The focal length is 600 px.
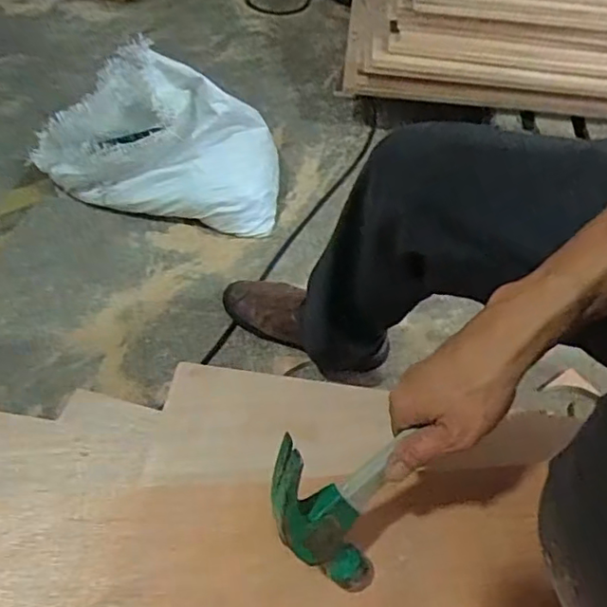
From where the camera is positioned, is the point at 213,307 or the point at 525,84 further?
the point at 525,84

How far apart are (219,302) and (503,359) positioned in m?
0.709

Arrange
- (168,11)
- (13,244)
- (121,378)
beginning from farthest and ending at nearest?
(168,11)
(13,244)
(121,378)

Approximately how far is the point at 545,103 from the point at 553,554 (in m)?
1.340

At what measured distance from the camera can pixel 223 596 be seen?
45.4 cm

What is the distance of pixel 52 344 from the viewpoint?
0.945m

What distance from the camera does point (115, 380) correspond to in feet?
2.937

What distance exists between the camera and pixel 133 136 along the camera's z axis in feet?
3.974

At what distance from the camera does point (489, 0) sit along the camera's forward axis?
1.214 m

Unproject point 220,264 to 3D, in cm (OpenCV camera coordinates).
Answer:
(-15.7, -7.4, 113.4)

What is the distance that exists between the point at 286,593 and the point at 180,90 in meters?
0.921

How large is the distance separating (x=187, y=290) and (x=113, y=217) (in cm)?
27.2

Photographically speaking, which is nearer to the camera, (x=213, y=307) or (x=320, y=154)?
(x=213, y=307)

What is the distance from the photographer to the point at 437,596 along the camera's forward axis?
1.505ft

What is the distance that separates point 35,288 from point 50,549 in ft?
2.091

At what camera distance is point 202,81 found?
3.598ft

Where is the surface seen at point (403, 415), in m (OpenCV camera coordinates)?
(0.070, 0.079, 0.422)

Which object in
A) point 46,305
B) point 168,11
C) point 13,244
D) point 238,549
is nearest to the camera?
point 238,549

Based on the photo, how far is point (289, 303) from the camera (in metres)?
0.934

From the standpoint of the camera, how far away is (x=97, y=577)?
46.0 cm

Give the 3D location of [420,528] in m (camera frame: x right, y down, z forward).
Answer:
(0.097, 0.187, 0.497)

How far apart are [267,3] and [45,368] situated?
5.900ft
